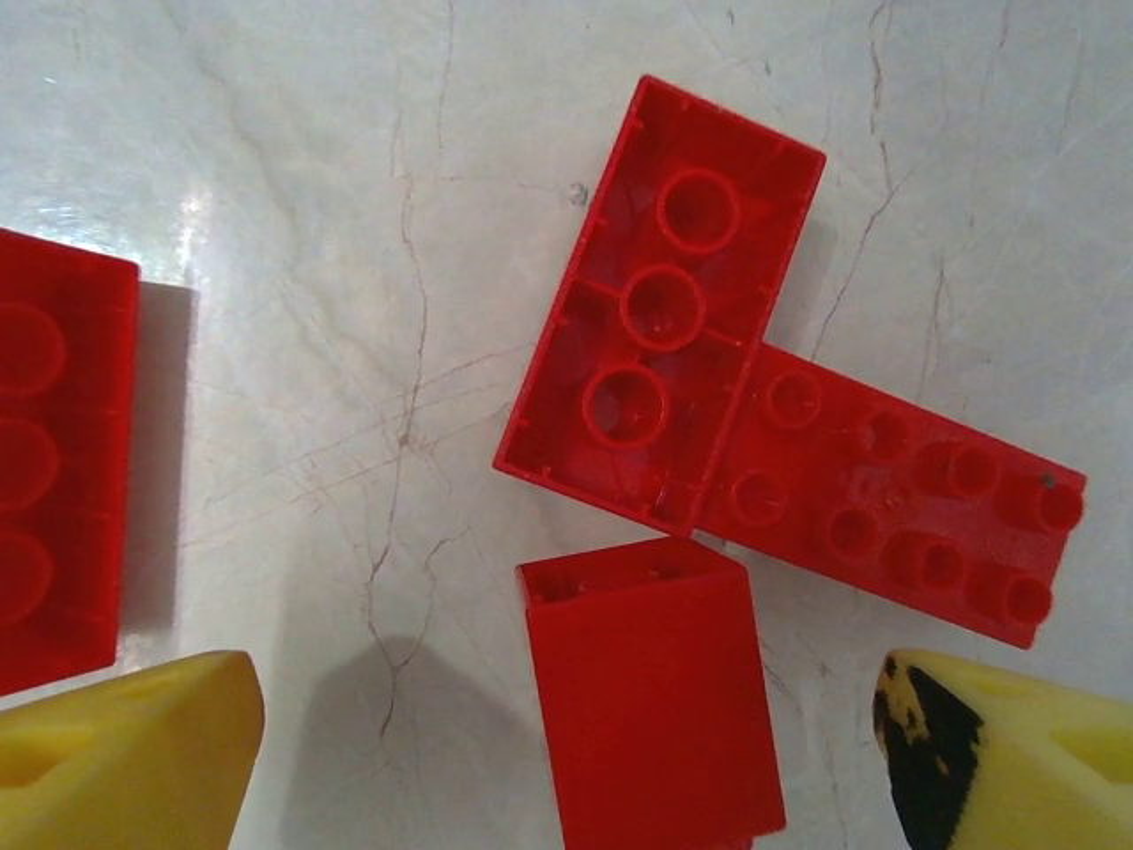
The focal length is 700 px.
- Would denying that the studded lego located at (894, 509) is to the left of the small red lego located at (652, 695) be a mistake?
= no
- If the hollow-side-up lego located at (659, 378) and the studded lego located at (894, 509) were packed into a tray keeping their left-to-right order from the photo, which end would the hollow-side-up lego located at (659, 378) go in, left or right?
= left
